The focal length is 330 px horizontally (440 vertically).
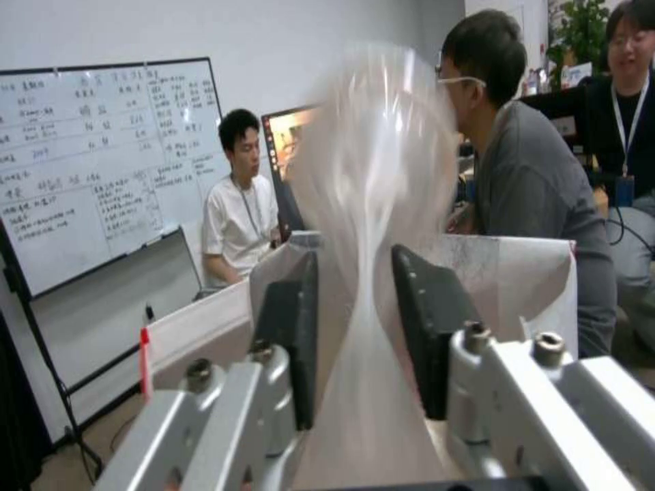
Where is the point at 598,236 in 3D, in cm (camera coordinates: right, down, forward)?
(63.4, -2.2, 77.0)

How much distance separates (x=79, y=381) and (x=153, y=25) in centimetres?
187.5

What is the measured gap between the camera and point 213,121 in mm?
2597

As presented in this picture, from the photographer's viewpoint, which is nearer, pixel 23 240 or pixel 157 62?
pixel 23 240

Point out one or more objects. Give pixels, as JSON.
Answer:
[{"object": "cup", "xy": [382, 157]}]

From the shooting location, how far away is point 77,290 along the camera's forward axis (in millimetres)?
2090

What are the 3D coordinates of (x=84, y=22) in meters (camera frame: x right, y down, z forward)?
(-1.500, -1.053, 2.047)

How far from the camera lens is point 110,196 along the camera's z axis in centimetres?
206.6

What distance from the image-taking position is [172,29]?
2435mm

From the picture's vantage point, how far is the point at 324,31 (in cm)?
352.3

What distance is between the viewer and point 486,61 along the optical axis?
2.769 feet

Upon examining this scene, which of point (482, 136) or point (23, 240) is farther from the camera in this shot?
point (23, 240)

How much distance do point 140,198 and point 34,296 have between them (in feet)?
2.290

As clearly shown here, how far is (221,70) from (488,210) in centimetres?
246.6

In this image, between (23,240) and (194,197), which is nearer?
(23,240)

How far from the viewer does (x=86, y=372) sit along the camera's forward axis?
2167 mm

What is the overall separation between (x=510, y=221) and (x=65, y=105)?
229.8cm

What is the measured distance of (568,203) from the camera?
0.752 metres
